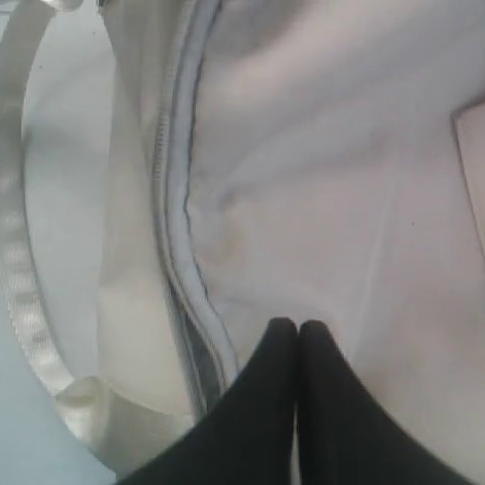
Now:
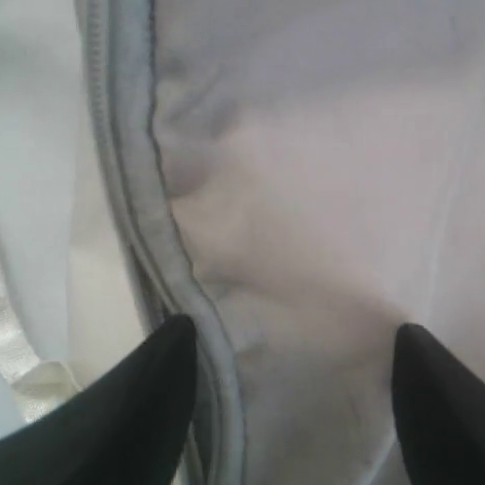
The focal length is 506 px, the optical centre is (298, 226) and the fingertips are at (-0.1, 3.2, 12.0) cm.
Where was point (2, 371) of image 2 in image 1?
[47, 386]
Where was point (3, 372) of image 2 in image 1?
[47, 387]
